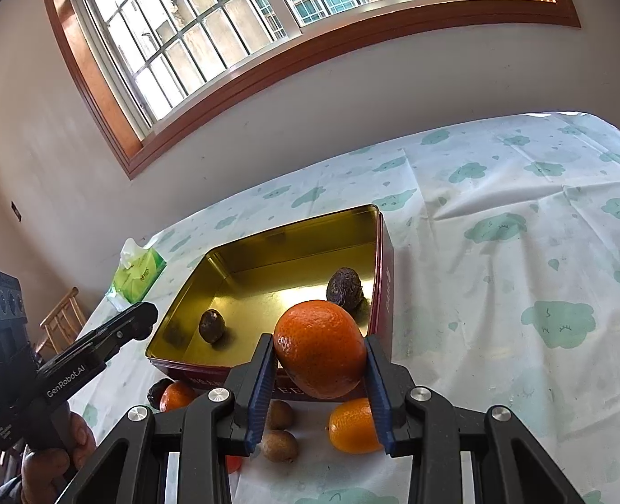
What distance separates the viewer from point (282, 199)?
0.53 meters

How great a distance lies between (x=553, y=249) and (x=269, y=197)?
0.51 metres

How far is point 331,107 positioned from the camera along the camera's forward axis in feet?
2.03

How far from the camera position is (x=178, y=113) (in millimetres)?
750

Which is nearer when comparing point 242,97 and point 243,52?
point 242,97

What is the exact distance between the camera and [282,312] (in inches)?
10.97

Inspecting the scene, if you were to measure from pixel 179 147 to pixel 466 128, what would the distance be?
0.80 m

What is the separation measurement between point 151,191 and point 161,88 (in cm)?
43.7

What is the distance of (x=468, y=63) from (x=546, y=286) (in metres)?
0.58

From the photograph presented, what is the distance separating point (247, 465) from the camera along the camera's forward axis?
0.16 m

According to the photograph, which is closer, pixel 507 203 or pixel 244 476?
pixel 244 476

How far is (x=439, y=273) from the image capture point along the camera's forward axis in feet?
0.74

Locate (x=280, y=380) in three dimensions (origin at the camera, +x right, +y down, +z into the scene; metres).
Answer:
(-0.020, 0.084, 0.169)

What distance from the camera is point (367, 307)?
233 millimetres

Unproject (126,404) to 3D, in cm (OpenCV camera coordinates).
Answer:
(-24.1, 19.1, 26.2)

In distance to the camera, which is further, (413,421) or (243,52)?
(243,52)

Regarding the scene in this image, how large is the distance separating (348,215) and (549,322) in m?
0.21

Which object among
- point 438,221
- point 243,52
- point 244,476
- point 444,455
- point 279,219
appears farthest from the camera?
point 243,52

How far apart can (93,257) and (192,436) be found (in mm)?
1834

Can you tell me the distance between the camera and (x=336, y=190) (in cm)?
45.8

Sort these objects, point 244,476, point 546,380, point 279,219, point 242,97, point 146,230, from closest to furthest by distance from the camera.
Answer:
point 546,380 < point 244,476 < point 279,219 < point 242,97 < point 146,230

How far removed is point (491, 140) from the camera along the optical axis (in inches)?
14.98

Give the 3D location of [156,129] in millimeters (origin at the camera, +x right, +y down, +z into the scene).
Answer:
(-577, -467, 856)
